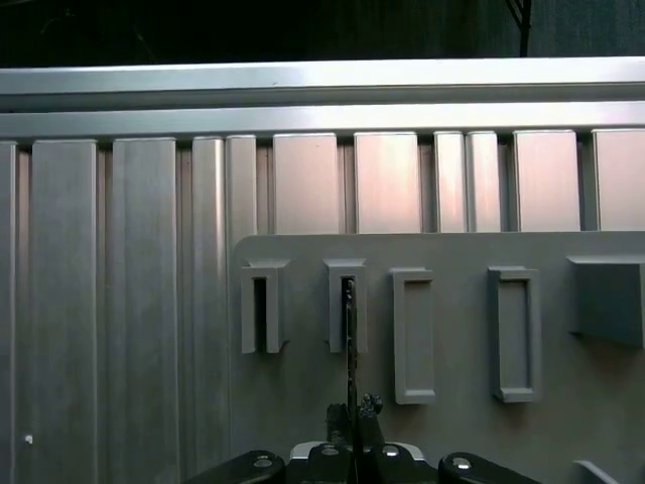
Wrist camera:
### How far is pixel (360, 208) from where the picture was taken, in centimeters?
19.3 cm

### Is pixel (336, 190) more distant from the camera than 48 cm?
no

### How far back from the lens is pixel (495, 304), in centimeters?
18.0 cm

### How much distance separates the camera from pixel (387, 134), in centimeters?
19.5 cm

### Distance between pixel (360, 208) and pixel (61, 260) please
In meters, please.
0.146 m

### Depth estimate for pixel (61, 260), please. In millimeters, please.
191 mm

